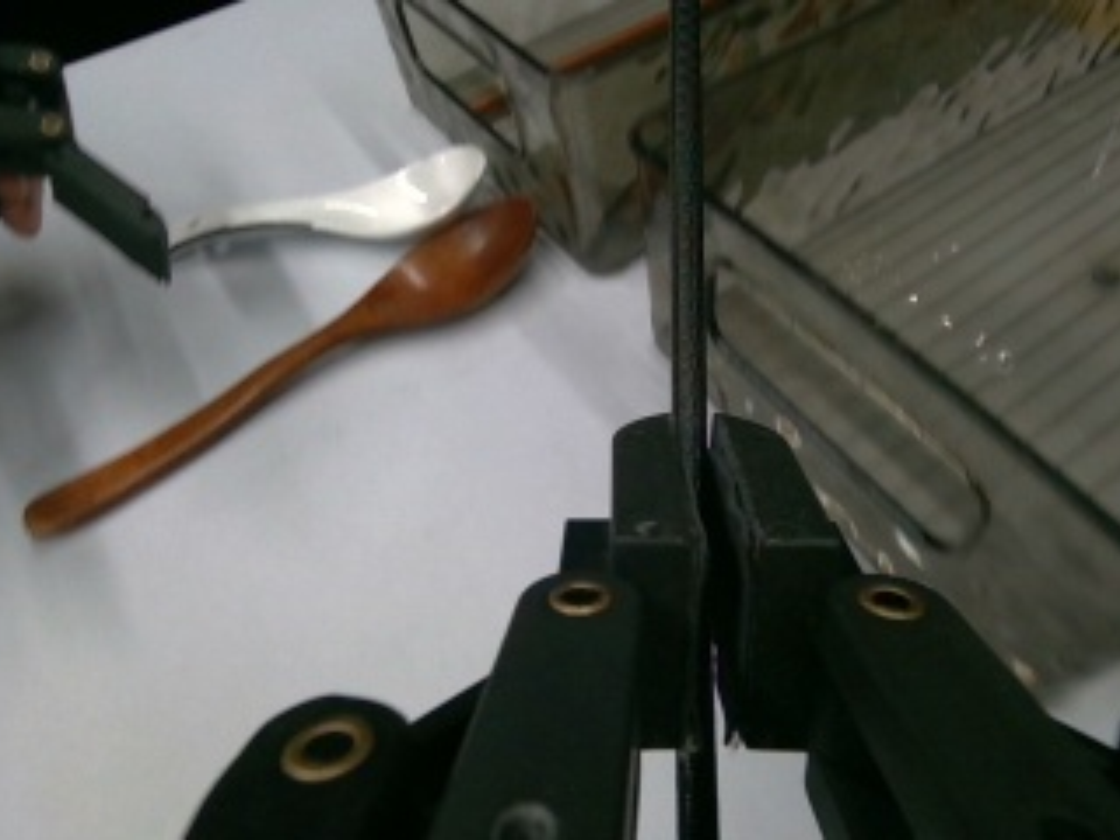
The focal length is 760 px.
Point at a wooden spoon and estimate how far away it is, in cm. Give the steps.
Location: (453, 271)
Edge pixels: (28, 527), (532, 225)
Size in the image = √((532 − 28)² + (527 − 225)²) = 588 px
Physical size ≈ 17.8 cm
Distance = focal length × physical size / size in the image = 760 × 17.8 / 588 = 23.0 cm
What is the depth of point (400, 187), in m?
0.285
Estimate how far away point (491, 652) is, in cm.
19.4
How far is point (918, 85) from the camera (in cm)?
24.6
